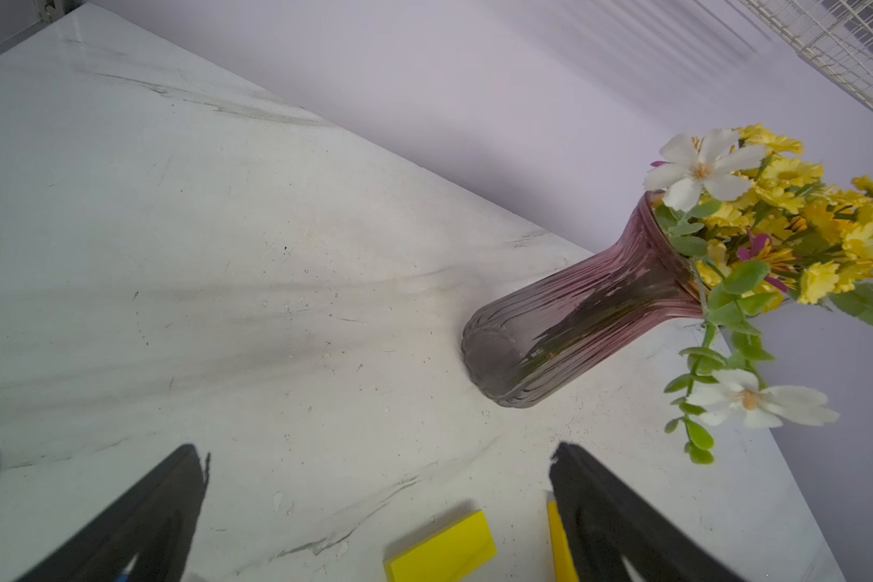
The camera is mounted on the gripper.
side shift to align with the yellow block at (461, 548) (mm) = 61 right
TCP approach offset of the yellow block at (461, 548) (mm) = 94
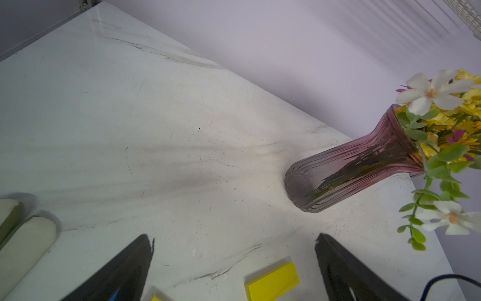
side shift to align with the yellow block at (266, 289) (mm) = 46 right
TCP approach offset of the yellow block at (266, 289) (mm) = 77
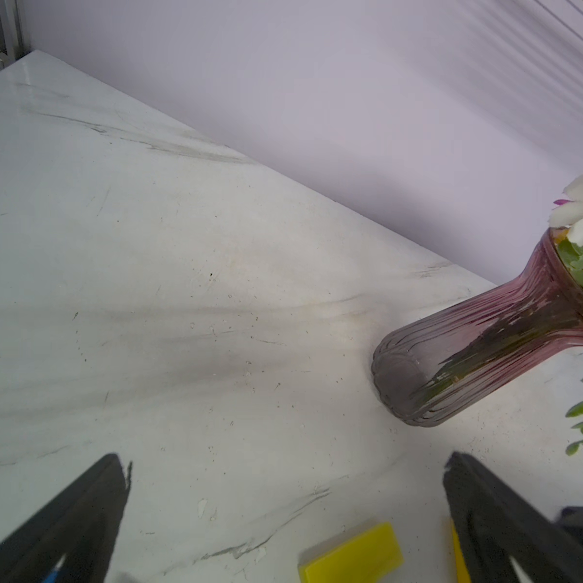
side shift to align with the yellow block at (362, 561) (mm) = 60 right
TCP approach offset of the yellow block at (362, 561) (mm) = 87
